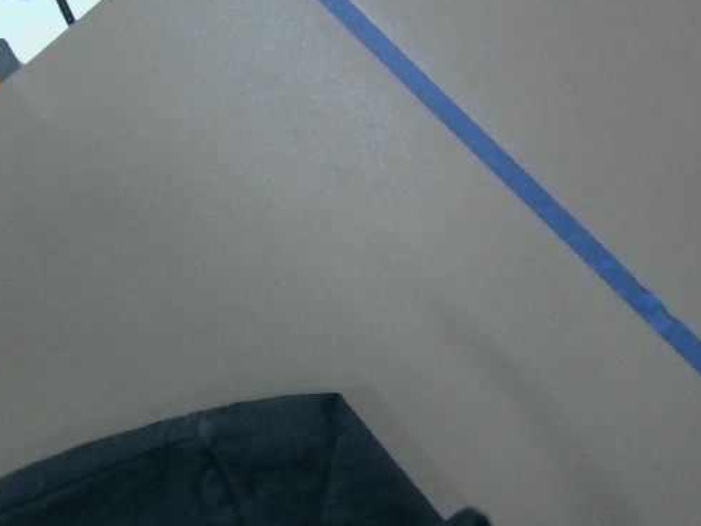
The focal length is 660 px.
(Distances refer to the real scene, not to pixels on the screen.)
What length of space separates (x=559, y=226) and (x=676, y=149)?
5.9 centimetres

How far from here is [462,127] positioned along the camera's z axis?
284mm

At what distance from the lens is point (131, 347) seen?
0.285 meters

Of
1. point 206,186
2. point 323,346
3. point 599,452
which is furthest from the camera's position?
point 206,186

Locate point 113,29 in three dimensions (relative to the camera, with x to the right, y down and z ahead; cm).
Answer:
(-11.5, -11.4, 32.3)

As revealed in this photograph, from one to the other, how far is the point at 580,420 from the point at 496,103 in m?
0.137

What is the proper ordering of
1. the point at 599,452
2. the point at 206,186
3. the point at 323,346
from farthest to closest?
the point at 206,186 > the point at 323,346 > the point at 599,452

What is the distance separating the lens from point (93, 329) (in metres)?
0.290

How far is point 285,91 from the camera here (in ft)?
0.991

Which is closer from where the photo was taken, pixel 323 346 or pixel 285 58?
pixel 323 346

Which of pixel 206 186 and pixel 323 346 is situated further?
pixel 206 186

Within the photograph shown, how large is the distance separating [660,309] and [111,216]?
0.780 ft

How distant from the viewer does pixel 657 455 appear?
244mm

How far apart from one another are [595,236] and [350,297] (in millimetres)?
104

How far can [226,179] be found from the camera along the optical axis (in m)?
0.297

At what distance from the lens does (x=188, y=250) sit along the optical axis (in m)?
0.293

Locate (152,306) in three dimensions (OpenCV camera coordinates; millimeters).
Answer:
(-84, 18, 288)

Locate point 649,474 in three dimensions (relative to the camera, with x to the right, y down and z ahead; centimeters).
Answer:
(11.2, 7.9, 24.3)

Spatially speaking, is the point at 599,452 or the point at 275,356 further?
the point at 275,356

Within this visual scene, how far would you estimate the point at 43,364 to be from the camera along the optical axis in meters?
0.289

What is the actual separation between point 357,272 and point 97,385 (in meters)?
0.118

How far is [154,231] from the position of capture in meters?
0.297

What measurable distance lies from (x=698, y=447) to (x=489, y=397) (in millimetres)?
79
